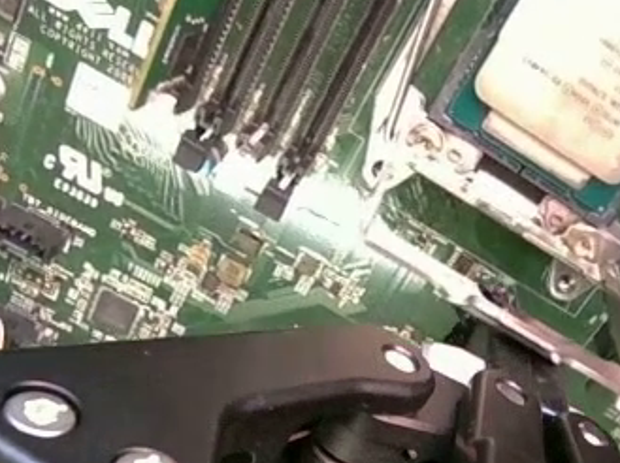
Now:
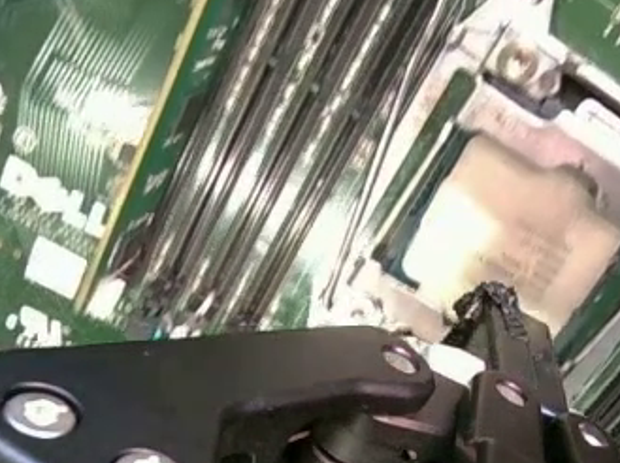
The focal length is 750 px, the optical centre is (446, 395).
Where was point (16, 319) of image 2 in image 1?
[54, 159]
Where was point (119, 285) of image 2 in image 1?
[169, 105]
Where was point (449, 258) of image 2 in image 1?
[524, 79]
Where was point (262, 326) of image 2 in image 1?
[318, 163]
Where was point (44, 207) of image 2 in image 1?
[88, 24]
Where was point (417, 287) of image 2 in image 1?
[486, 112]
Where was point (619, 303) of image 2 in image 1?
out of view
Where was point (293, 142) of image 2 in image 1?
out of view
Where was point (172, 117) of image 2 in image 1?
out of view
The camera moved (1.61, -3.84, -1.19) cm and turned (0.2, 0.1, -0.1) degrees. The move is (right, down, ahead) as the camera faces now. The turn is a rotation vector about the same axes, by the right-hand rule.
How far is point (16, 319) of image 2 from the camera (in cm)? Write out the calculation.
Match in image 1: (54, 159)
Lens distortion: small
With the camera's turn undone = (54, 159) rotated by (-0.2, -0.1, 0.1) degrees = (53, 161)
Shift in y = 161 − 319 = -158 px
Pixels from centre = 161 − 395 = -234 px
Depth = (focal length × move down − pixels from centre × move ahead) / shift = (750 × (-3.84) − (-234) × (-1.19)) / (-158) = (-2880 − 278.46) / (-158) = -3158.46 / (-158) = 20.0 cm
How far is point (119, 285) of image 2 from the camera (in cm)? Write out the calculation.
Match in image 1: (169, 105)
Lens distortion: small
With the camera's turn undone = (169, 105) rotated by (-0.2, -0.1, 0.1) degrees = (168, 107)
Shift in y = 107 − 285 = -178 px
Pixels from centre = 107 − 395 = -288 px
Depth = (focal length × move down − pixels from centre × move ahead) / shift = (750 × (-3.84) − (-288) × (-1.19)) / (-178) = (-2880 − 342.72) / (-178) = -3222.72 / (-178) = 18.1 cm
